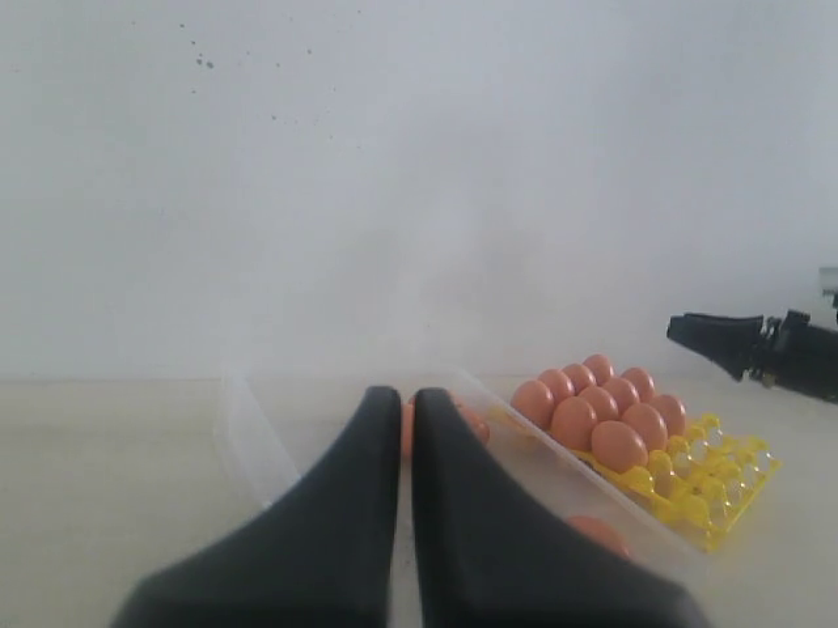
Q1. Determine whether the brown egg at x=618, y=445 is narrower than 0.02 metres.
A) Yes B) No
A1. B)

